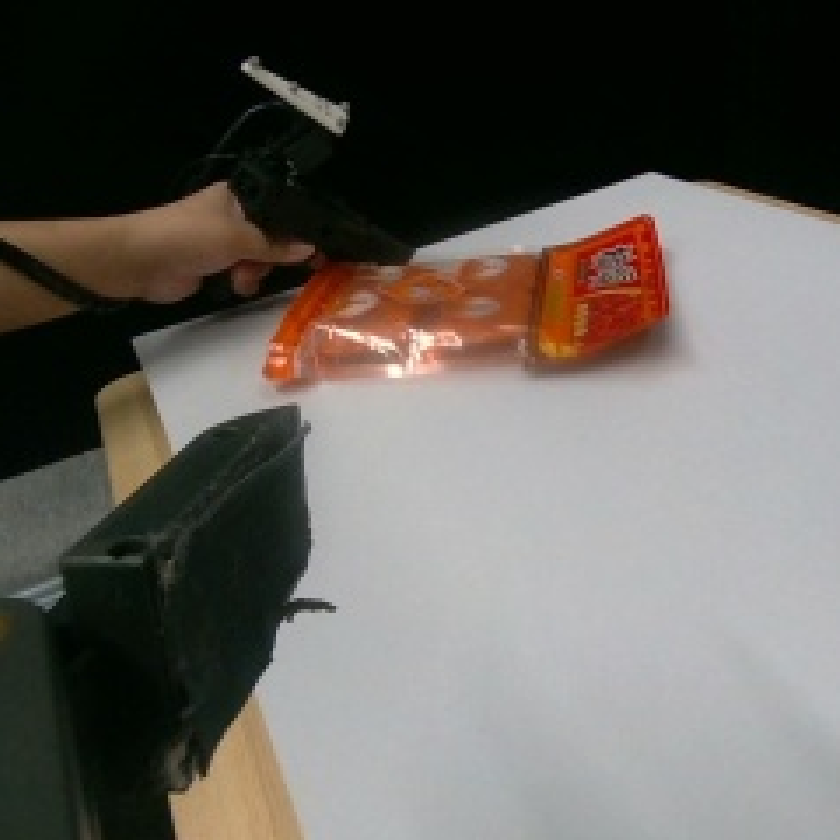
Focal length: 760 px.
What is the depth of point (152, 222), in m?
0.51
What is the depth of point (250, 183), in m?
0.51
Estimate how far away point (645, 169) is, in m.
1.60
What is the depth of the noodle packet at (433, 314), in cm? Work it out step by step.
Physical span ≈ 26.2 cm
Opposite edges: (269, 340), (664, 279)
Apparent span = √((664 - 269)² + (340 - 279)²) = 400 px
Depth = focal length × physical span / apparent span = 760 × 26.2 / 400 = 49.8 cm
